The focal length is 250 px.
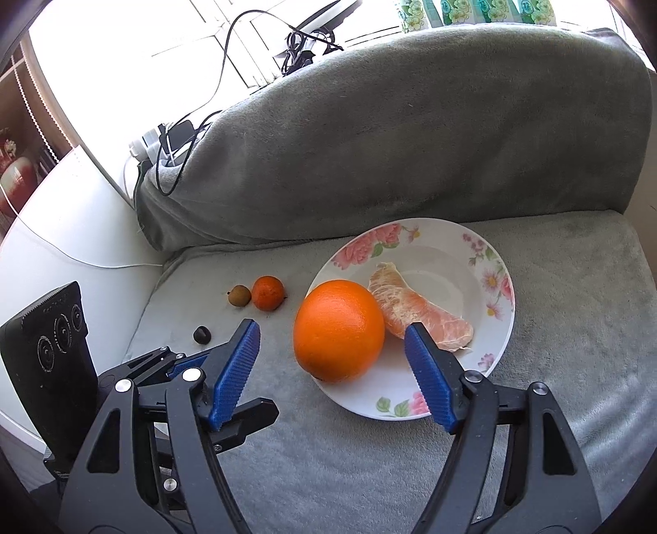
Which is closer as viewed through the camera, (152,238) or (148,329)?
(148,329)

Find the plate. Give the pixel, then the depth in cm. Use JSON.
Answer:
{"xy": [455, 250], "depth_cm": 20.4}

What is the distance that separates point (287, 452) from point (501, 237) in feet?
0.927

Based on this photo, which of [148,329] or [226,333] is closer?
[226,333]

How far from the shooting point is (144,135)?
12.78 inches

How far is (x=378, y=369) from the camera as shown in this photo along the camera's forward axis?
183 mm

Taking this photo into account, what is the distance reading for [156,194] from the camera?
0.352 metres

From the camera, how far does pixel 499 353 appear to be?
4.98 inches

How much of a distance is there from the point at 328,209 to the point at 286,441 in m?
0.244

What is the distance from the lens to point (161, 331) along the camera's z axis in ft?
1.204

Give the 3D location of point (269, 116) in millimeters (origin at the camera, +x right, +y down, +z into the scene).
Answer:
(-56, -132, 202)

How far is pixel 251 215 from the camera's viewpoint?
0.316 metres

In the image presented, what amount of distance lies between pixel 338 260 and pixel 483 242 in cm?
13.8

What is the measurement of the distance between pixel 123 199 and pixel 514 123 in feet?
2.242

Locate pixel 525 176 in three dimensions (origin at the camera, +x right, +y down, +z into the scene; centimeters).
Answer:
(18.2, -7.8, 17.4)

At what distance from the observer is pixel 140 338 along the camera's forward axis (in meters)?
0.390

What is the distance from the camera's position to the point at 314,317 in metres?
0.159
